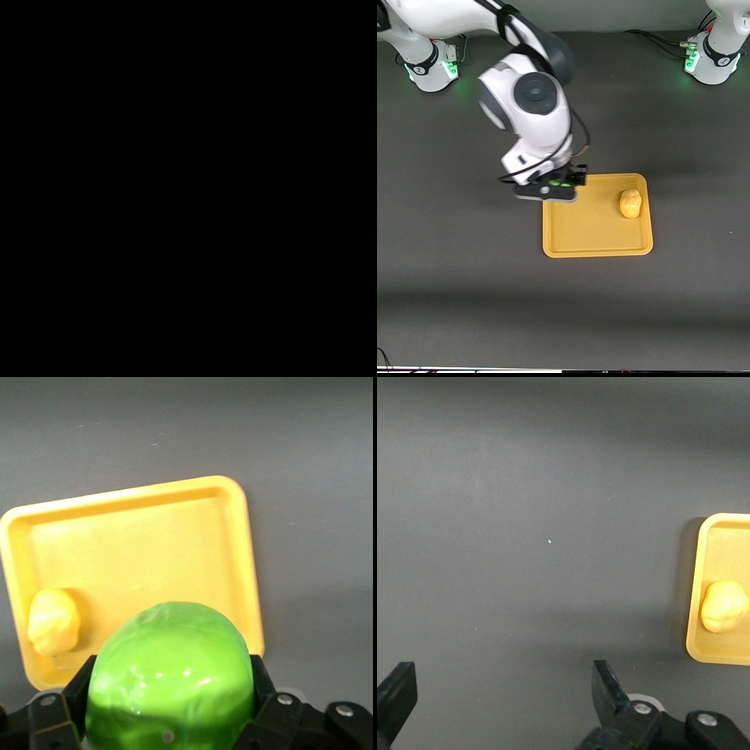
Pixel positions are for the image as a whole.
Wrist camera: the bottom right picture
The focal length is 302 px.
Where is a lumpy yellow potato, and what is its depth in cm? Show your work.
Location: (724, 606)
Endpoints: (715, 632), (734, 581)
Size in pixels = sqrt((734 - 715)^2 + (632 - 581)^2) = 54 px
Real size: about 9.3 cm
Depth = focal length * real size / size in pixels = 302 * 9.3 / 54 = 52.0 cm
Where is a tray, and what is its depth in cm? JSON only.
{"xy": [740, 556], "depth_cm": 53.4}
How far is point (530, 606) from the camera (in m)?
0.564
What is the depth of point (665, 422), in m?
0.517
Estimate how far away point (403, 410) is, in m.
0.534
